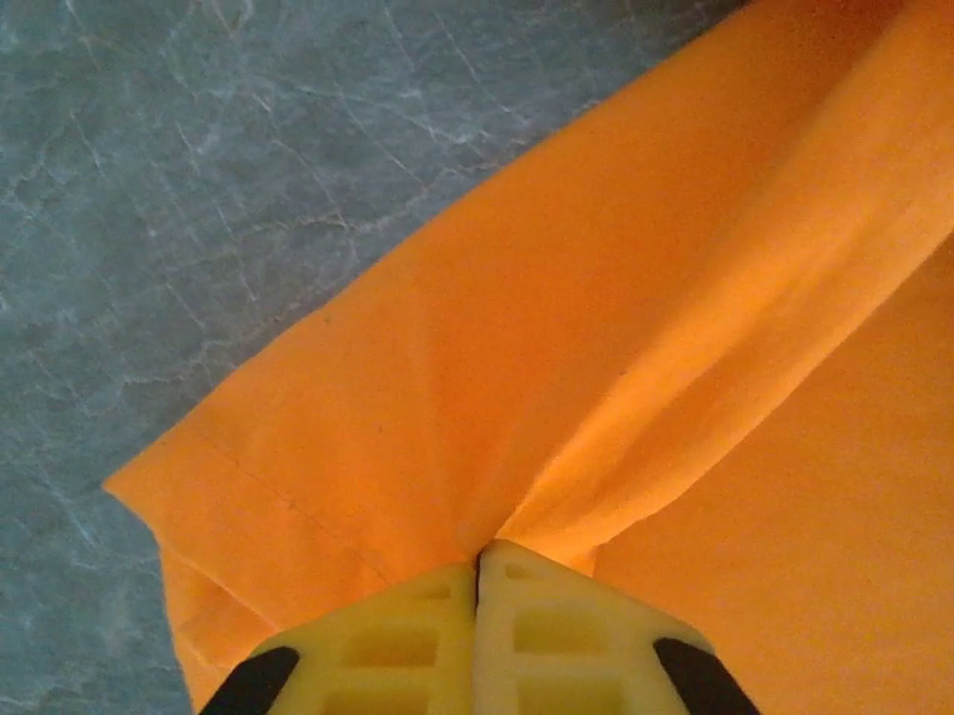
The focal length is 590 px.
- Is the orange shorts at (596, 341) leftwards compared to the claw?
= no
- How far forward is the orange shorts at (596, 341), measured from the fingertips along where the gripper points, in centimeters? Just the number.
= 3.5
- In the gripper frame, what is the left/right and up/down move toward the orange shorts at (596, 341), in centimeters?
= 2.3 to the right, then 2.5 up
